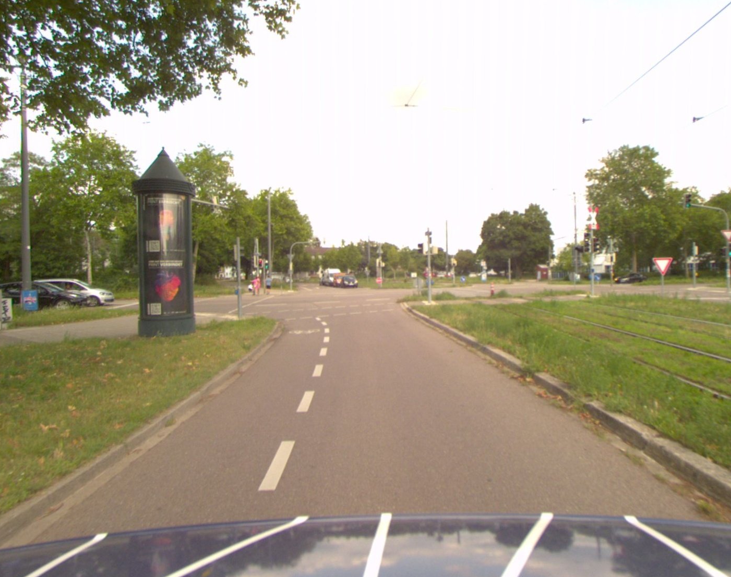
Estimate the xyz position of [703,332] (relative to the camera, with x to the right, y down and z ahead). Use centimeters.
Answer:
(843, 108, 1145)

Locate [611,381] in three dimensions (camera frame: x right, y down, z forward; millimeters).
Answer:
(3275, 1235, 6174)

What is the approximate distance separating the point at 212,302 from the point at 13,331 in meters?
13.9

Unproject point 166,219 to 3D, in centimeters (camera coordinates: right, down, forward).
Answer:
(-549, -193, 1339)

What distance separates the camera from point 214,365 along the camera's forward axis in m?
8.93

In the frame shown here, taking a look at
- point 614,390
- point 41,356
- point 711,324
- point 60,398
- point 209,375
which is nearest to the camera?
point 614,390

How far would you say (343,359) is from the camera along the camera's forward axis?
966cm

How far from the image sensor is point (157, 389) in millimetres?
6852

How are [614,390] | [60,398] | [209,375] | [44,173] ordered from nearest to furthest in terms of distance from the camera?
[614,390], [60,398], [209,375], [44,173]

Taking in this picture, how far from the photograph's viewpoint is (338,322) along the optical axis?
672 inches

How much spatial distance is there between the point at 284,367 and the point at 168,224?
21.9 feet

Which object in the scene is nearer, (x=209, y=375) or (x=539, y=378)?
(x=539, y=378)

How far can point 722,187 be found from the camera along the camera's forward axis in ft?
233

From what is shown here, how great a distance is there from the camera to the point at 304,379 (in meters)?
8.02

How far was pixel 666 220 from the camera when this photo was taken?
58757 mm

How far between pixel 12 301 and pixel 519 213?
72.5 m

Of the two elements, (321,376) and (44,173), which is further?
(44,173)

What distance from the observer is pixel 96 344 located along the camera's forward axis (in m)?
13.2

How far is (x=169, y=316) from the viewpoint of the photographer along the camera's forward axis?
44.1ft

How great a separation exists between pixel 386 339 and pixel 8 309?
14.0 meters

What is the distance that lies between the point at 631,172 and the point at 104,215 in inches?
2511

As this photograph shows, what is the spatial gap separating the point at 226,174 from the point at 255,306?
82.4 feet

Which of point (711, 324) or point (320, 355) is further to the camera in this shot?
point (711, 324)
